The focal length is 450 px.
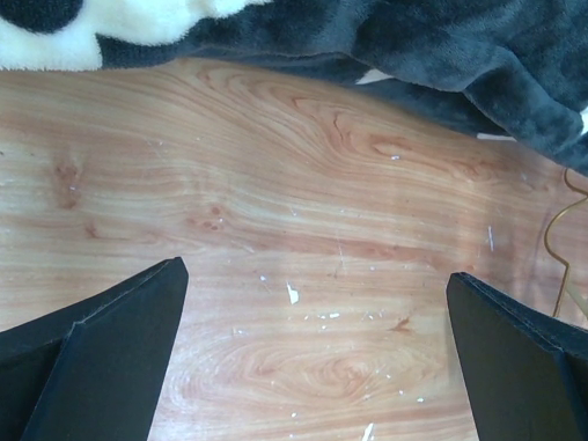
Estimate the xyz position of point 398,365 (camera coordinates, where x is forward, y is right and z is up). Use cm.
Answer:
(38.7, 9.1, -12.5)

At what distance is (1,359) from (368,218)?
0.333 m

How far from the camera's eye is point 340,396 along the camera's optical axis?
353mm

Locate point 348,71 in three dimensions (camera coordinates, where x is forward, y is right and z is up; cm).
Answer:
(28.7, 3.5, 9.6)

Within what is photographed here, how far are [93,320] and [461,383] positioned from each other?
1.365 ft

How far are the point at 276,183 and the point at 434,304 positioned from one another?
198 millimetres

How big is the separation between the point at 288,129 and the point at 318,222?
0.076 metres

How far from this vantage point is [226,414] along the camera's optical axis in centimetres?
30.2

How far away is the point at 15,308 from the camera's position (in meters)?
0.246

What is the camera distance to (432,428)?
0.403 meters

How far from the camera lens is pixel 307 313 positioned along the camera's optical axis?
34.3cm

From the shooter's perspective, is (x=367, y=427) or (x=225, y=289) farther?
(x=367, y=427)

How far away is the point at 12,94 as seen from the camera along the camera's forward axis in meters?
0.253

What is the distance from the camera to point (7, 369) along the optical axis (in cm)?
6.7

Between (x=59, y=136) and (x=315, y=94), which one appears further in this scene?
(x=315, y=94)

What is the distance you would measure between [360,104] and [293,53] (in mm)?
179

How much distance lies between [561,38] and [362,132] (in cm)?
16.9

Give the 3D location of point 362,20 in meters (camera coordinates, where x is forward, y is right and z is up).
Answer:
(0.219, 0.034, 0.098)

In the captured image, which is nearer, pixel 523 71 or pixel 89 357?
pixel 89 357

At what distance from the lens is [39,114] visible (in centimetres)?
25.9

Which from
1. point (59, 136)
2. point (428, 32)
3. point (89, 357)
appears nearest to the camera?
point (89, 357)

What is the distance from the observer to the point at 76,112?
27.0 cm

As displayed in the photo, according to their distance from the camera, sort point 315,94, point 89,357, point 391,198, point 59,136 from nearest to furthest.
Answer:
point 89,357, point 59,136, point 315,94, point 391,198
